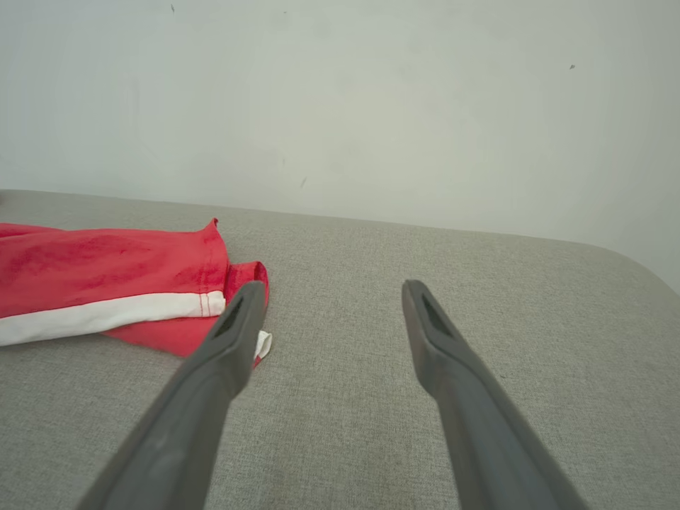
Which has more distance from the camera: the spot at pixel (53,282) or the point at (261,245)? -> the point at (261,245)
Which one is farther, camera-wise: the point at (25,68) or the point at (666,385)? -> the point at (25,68)
What's the camera's distance to the point at (363,183) (mm)? -> 570 millimetres
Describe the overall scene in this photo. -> A red fabric garment with white trim lies folded on the left of a grey, fabric-textured surface. Behind the surface is a plain pale wall with a few small marks. Grey gripper fingers reach in from the bottom of the view, and the rest of the surface is empty.
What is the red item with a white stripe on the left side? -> A folded piece of clothing
Is the point at (545,104) less than 270 millimetres away from where the picture was taken? -> no
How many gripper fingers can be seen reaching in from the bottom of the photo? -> Two
